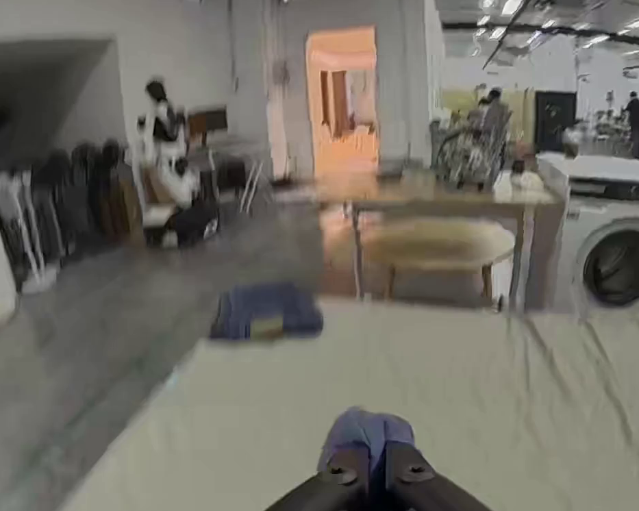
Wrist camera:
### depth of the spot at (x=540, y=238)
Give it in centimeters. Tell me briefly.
The spot at (x=540, y=238) is at a depth of 145 cm.

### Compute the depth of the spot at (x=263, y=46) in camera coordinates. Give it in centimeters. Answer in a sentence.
The z-distance from the camera to the spot at (x=263, y=46) is 550 cm.

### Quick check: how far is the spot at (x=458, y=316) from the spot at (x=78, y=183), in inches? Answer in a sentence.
As the crow flies, the spot at (x=458, y=316) to the spot at (x=78, y=183) is 185 in.

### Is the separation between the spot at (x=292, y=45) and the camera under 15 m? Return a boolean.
True

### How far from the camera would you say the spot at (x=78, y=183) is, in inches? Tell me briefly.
The spot at (x=78, y=183) sits 163 in from the camera.

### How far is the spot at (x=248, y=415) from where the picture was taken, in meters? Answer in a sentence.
Looking through the camera, the spot at (x=248, y=415) is about 0.70 m away.

